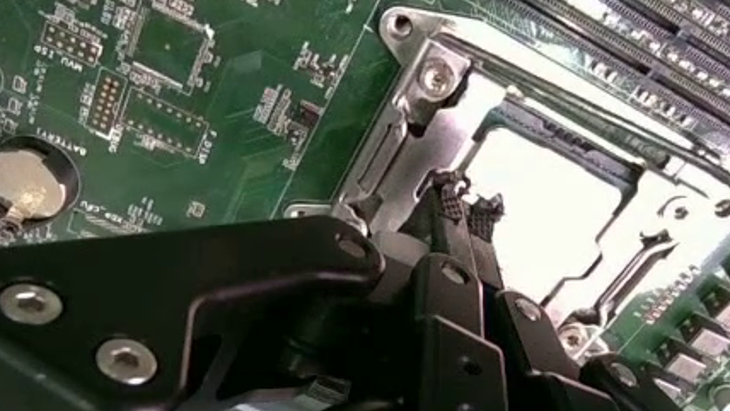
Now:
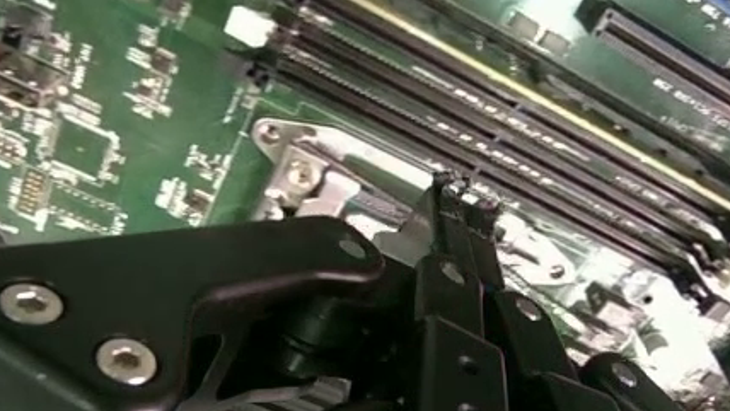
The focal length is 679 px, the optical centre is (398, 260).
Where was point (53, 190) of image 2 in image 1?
[132, 99]
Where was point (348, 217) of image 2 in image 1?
[488, 135]
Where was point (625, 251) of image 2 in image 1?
out of view
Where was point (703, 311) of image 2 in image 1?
out of view
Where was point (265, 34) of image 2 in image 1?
out of view
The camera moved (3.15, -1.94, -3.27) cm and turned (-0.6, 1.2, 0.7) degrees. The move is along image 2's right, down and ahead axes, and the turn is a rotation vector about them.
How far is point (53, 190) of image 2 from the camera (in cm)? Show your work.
Match in image 1: (132, 99)
Lens distortion: small
Without the rotation = (132, 99) rotated by (0.6, -1.2, -0.7) degrees = (113, 93)
Shift in y = 93 − 190 = -97 px
Pixels from centre = 93 − 260 = -167 px
Depth = (focal length × move down − pixels from centre × move ahead) / shift = (679 × (-1.94) − (-167) × (-3.27)) / (-97) = (-1317.26 − 546.09) / (-97) = -1863.35 / (-97) = 19.2 cm
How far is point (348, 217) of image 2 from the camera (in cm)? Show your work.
Match in image 1: (488, 135)
Lens distortion: small
Without the rotation = (488, 135) rotated by (0.6, -1.2, -0.7) degrees = (472, 127)
Shift in x = 472 − 348 = 124 px
Pixels from centre = 472 − 398 = 74 px
Depth = (focal length × move right − pixels from centre × move ahead) / shift = (679 × 3.15 − 74 × (-3.27)) / 124 = (2138.85 − (-241.98)) / 124 = 2380.83 / 124 = 19.2 cm
